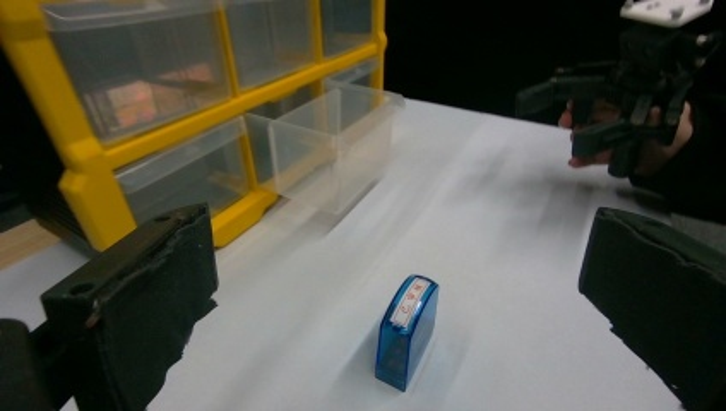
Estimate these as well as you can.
Figure out the depth difference between pixel (694, 127) and the closer pixel (62, 100)
Measure in mm. Reply in plain English.
The depth of pixel (694, 127) minus the depth of pixel (62, 100) comes out to 131 mm.

Who is nearer to the camera, pixel (302, 281) or pixel (100, 221)? Reply in plain English.
Of pixel (302, 281) and pixel (100, 221), nearest the camera position is pixel (100, 221).

Pixel (192, 394) or pixel (199, 189), which one's closer? Reply in plain English.
When pixel (199, 189) and pixel (192, 394) are compared by distance to the camera, the closer is pixel (192, 394).

i need the depth for pixel (446, 144)
Measure in mm. Reply in plain English.
From the viewpoint of this photo, pixel (446, 144) is 514 mm away.

